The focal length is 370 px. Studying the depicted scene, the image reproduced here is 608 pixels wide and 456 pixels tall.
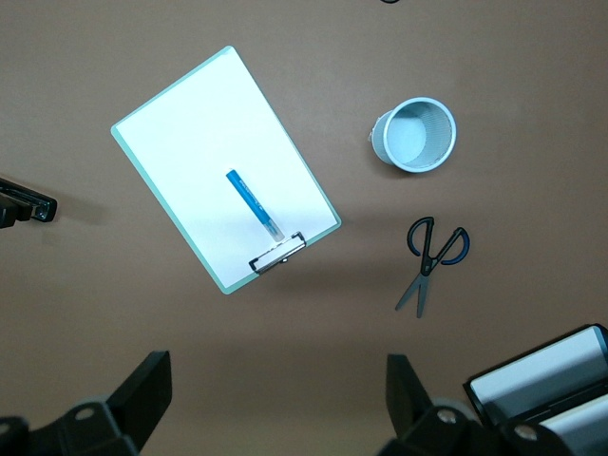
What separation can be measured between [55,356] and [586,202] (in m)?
0.896

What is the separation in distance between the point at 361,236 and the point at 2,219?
0.500m

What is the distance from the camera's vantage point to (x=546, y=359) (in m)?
0.584

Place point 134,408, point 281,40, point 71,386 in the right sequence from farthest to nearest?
point 71,386 → point 281,40 → point 134,408

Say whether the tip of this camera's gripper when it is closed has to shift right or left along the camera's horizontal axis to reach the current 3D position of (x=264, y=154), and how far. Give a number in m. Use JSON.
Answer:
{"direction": "left", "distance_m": 0.051}

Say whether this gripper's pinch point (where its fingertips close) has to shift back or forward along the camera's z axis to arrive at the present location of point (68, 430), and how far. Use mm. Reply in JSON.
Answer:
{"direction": "back", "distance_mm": 65}

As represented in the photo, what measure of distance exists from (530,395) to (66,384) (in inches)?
30.69

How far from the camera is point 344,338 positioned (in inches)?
23.83

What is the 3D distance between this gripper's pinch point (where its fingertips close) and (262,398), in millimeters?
523

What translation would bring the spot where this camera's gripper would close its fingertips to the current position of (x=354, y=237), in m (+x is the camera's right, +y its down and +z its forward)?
(0.086, -0.047, 0.410)

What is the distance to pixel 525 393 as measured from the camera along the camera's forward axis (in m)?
0.593

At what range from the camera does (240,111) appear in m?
0.539

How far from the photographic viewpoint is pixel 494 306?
59.1 cm

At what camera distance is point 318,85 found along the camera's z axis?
0.532m

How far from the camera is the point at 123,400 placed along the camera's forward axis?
0.373ft

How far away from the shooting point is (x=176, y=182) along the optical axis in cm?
56.0

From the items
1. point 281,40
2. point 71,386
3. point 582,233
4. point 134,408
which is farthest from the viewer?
point 71,386

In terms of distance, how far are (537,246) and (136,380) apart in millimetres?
614

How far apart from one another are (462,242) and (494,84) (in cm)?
23.7

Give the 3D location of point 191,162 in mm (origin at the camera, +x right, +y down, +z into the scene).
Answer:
(-173, -101, 554)

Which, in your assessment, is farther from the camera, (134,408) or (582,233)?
(582,233)

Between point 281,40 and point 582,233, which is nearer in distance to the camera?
point 281,40

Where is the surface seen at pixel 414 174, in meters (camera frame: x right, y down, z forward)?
(0.163, -0.083, 0.553)

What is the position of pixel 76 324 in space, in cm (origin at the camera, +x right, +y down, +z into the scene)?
(-38.3, 15.8, 60.7)

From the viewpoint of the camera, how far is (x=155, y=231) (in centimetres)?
57.6

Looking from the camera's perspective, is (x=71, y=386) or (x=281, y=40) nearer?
(x=281, y=40)

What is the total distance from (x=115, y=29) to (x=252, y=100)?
0.218 metres
